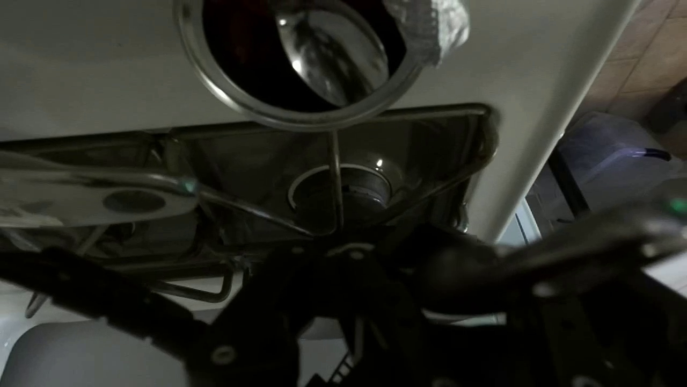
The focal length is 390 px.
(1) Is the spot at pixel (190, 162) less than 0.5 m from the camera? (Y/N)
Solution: Y.
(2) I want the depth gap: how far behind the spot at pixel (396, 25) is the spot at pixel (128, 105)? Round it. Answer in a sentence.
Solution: The additional distance from the camera to the spot at pixel (128, 105), beyond the spot at pixel (396, 25), is 0.09 m.
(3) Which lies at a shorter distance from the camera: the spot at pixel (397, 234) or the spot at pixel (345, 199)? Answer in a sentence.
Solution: Of the spot at pixel (397, 234) and the spot at pixel (345, 199), nearest the camera position is the spot at pixel (397, 234).
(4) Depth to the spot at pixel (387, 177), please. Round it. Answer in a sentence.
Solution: The camera is separated from the spot at pixel (387, 177) by 0.32 m.
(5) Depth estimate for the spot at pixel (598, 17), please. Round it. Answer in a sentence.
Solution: The range from the camera to the spot at pixel (598, 17) is 0.20 m.
